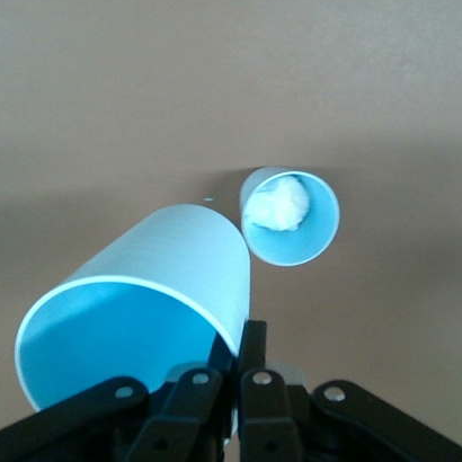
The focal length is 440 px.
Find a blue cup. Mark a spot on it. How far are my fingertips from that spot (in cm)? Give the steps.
Where the fingertips would meet: pixel (242, 361), depth ≈ 16.4 cm
Blue cup: pixel (284, 248), depth ≈ 36.5 cm
Ahead = object depth − fingertip depth = 36.5 − 16.4 = 20.1 cm
Right of the fingertips ≈ 2.3 cm
Down from the fingertips ≈ -1.9 cm
Straight-line distance = √(ahead² + right² + down²) = √(20.1² + 2.3² + (-1.9)²) = 20.3 cm
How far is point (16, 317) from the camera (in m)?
0.397
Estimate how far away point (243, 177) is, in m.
0.408
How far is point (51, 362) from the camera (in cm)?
15.0
